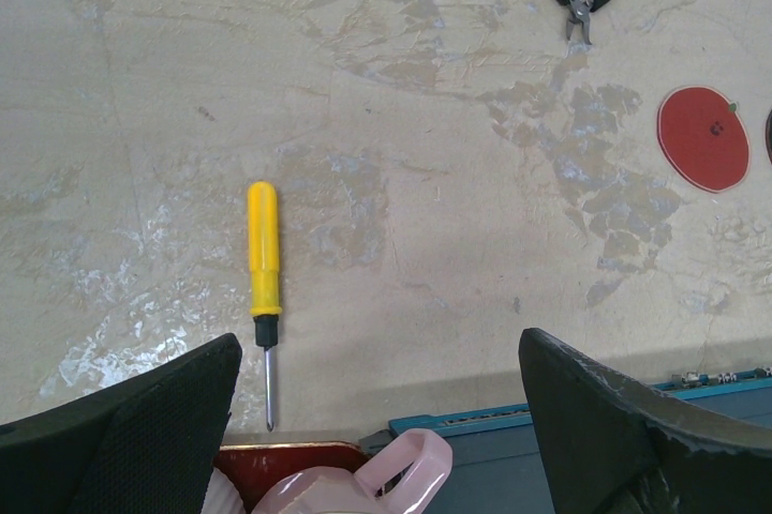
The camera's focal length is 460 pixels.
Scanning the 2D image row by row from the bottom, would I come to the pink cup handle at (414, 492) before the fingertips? Yes.
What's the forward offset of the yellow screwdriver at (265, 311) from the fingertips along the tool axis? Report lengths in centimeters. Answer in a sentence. To be level with the yellow screwdriver at (265, 311), the gripper must still advance 7.7 centimeters.
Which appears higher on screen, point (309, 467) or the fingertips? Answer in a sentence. The fingertips are higher in the photo.
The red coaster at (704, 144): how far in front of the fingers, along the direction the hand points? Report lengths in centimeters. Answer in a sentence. Counting only the direction the gripper points, the red coaster at (704, 144) is ahead of the jaw tips by 23.0 centimeters.
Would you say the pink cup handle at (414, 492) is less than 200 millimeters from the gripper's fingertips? Yes.
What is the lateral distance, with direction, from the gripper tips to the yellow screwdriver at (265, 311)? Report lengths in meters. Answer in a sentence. Laterally, the yellow screwdriver at (265, 311) lies away from the gripper tips by 0.074 meters left.
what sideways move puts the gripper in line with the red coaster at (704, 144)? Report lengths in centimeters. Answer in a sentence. The left/right displacement of the red coaster at (704, 144) relative to the tool tip is 24.3 centimeters right.
